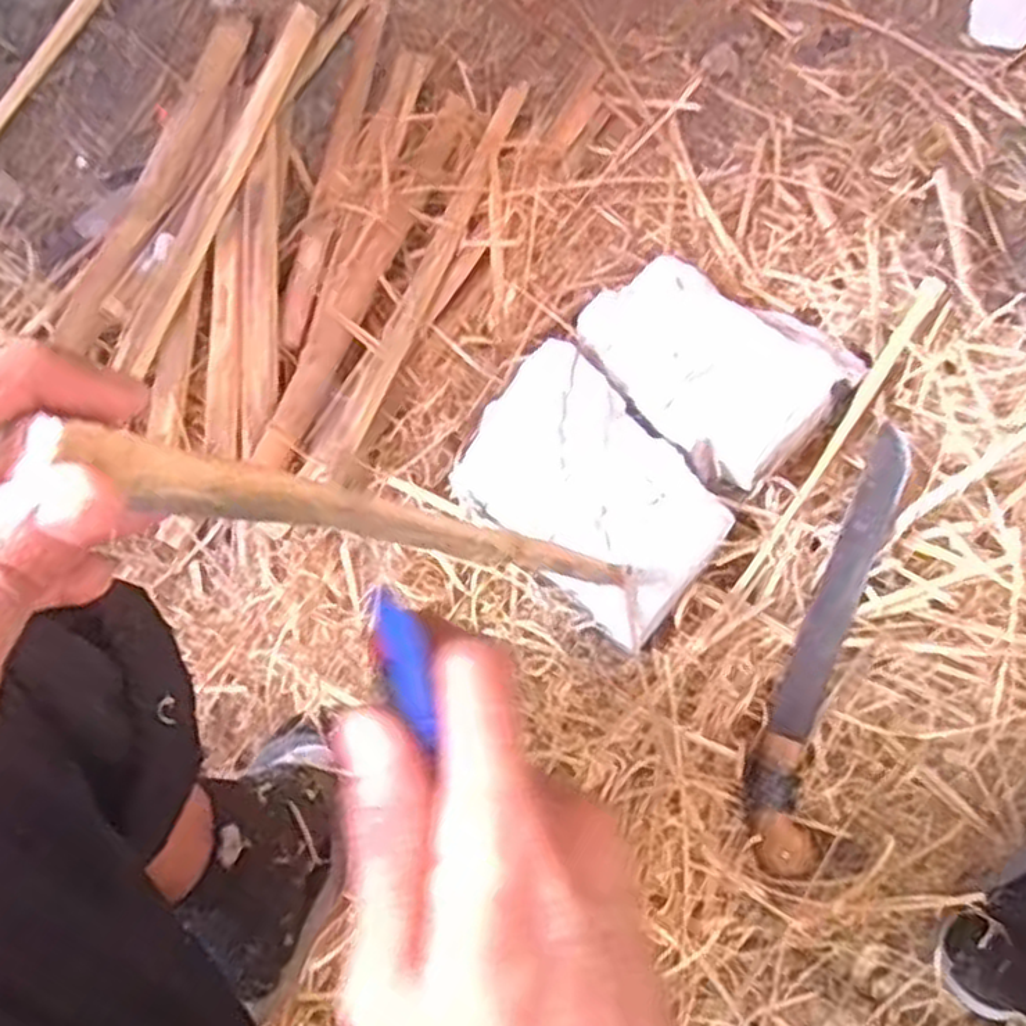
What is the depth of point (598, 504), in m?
0.678
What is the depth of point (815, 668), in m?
0.665
